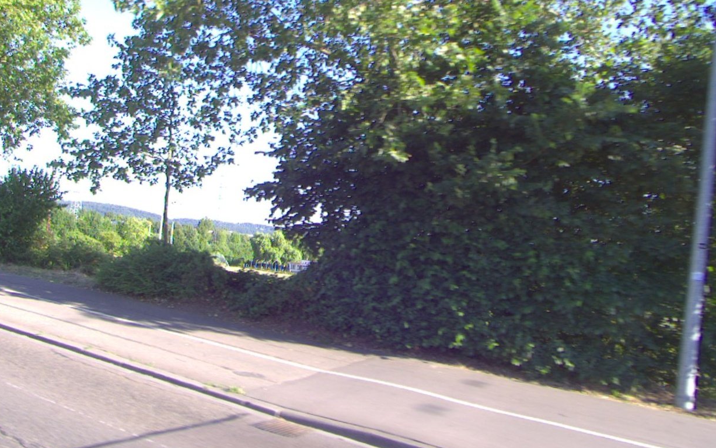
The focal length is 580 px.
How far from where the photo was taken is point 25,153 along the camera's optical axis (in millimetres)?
20566

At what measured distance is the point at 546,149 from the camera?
826cm

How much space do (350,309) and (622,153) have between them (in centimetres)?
487

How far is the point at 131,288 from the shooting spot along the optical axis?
1277 centimetres

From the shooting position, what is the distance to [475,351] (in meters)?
9.51

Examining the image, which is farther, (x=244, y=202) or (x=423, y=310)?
(x=244, y=202)

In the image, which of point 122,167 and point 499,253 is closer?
point 499,253

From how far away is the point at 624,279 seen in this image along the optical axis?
9081mm

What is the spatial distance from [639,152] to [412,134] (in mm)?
3747

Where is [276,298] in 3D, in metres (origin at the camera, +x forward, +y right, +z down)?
(11.28, -1.63, 1.43)

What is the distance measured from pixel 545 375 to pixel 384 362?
245 cm

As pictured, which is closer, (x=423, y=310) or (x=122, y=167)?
(x=423, y=310)

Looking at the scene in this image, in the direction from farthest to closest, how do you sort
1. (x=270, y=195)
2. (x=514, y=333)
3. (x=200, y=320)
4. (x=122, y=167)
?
1. (x=122, y=167)
2. (x=270, y=195)
3. (x=200, y=320)
4. (x=514, y=333)

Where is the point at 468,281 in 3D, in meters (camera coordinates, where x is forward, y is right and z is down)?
(9.53, 1.78, 0.90)

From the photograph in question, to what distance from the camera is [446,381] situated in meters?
8.09

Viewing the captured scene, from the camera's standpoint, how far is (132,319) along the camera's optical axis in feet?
33.9

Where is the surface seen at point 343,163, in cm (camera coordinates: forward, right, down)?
(1041, -28, -104)

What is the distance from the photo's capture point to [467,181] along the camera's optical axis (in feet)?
28.7

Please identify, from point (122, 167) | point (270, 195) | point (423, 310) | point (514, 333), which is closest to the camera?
point (514, 333)

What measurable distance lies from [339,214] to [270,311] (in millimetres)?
2410

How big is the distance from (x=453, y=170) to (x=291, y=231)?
3.41 m

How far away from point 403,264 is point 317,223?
228 cm

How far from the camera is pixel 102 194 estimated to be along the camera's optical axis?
47.4 ft
